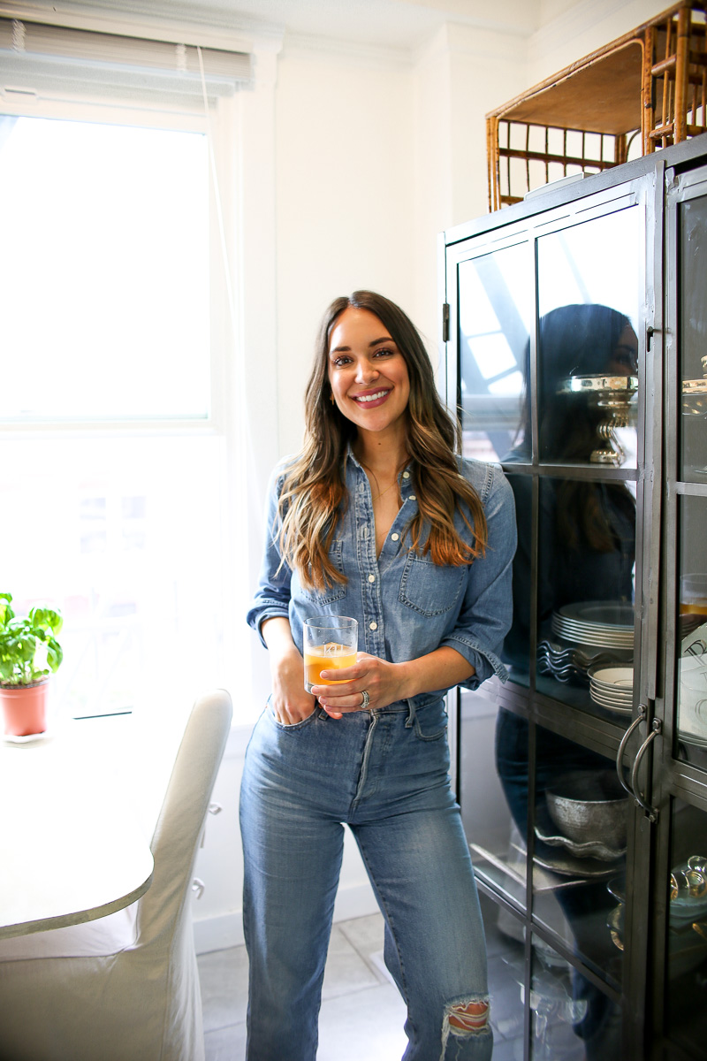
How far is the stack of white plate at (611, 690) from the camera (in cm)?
138.6
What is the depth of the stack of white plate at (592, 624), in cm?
144.6
